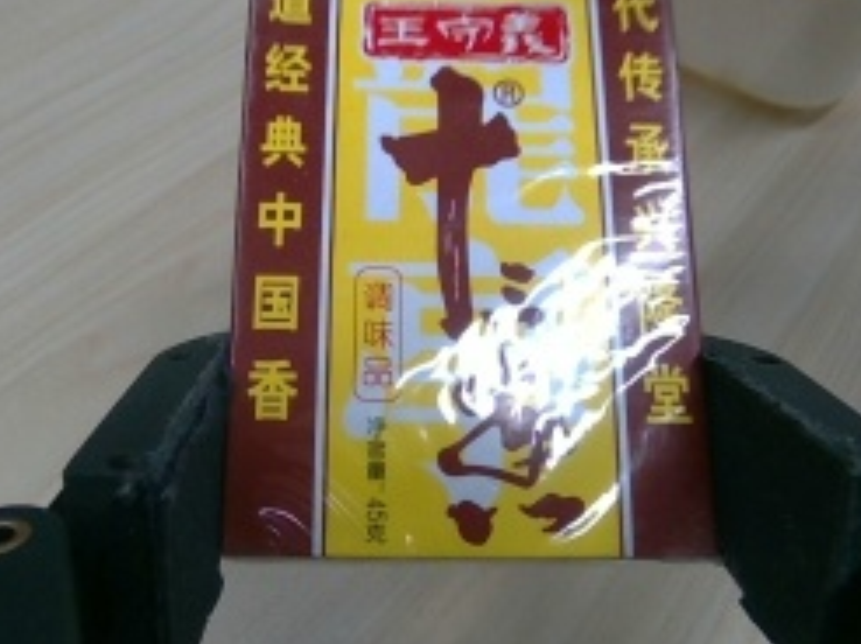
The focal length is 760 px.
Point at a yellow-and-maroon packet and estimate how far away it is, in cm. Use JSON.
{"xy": [470, 404], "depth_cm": 8.2}
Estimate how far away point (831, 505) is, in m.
0.066
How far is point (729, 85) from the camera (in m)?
0.272
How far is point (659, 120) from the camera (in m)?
0.095
